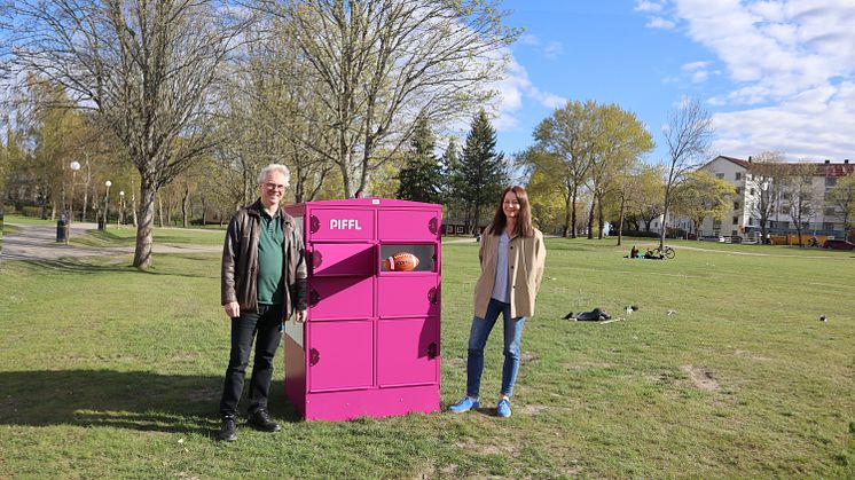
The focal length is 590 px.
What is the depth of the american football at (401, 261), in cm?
506.6
